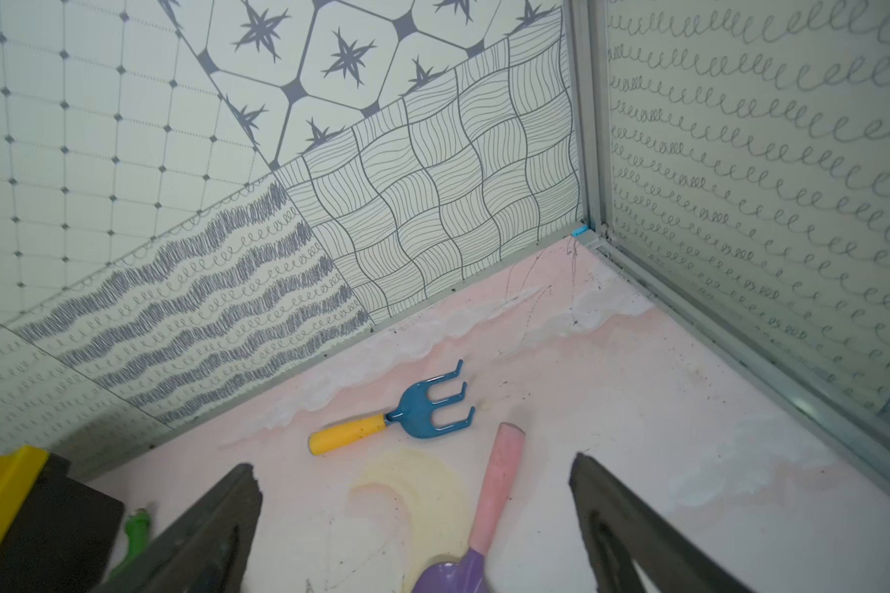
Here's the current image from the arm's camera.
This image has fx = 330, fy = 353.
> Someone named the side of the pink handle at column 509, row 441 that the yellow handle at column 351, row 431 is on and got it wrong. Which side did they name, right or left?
right
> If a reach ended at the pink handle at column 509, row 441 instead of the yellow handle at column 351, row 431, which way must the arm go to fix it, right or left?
left
